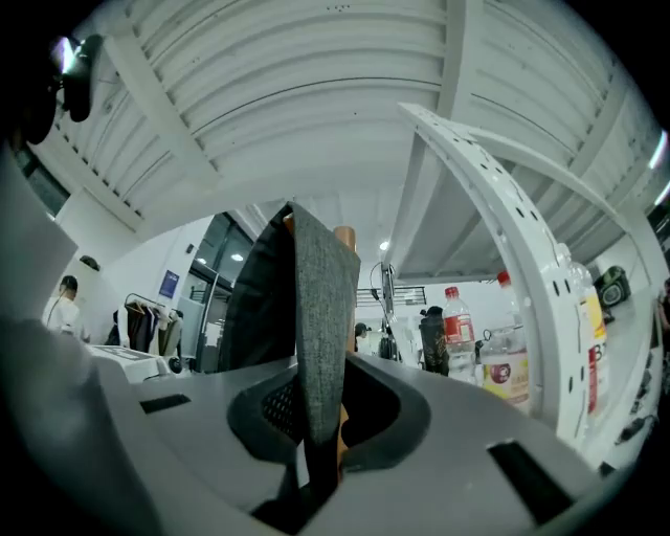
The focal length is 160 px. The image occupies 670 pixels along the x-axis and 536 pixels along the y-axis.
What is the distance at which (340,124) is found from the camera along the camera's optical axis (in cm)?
86.4

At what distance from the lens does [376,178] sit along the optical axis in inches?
40.58

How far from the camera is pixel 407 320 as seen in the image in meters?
5.038

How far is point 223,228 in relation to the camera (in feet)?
11.909

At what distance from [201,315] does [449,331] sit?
4128 mm

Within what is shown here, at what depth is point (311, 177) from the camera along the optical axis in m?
1.020

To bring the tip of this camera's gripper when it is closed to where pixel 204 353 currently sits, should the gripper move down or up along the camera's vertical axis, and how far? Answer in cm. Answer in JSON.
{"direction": "down", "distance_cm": 176.6}

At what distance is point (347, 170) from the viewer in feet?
3.213

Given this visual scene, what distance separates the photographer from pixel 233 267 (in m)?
3.913

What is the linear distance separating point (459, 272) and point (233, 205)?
64.79 inches

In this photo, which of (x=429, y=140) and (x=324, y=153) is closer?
(x=429, y=140)

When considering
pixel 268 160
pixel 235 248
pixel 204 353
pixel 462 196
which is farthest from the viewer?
pixel 235 248

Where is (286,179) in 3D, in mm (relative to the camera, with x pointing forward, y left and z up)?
(1023, 358, 652)

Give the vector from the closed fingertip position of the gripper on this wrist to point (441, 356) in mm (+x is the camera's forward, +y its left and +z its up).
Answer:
(217, -268, -161)

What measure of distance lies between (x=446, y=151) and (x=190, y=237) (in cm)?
361.8

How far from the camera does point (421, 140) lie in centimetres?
22.3

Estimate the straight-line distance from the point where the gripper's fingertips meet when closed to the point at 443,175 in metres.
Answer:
0.336

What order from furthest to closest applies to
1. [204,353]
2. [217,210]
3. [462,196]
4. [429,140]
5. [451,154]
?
[204,353] > [217,210] > [462,196] > [429,140] > [451,154]

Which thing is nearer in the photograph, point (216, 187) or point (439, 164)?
point (439, 164)

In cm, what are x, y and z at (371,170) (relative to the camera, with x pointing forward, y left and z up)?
(97.8, -24.1, 69.3)

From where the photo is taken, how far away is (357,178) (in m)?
1.033

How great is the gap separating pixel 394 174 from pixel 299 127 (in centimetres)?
74.8

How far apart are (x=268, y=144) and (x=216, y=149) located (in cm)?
46.5

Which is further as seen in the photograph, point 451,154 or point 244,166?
point 244,166

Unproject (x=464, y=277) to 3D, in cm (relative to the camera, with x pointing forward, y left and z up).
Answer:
(60.9, -58.3, -3.5)

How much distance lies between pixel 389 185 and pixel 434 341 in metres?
1.103

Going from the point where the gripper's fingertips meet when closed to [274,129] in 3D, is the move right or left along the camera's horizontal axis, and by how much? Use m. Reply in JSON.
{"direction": "left", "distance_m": 0.429}
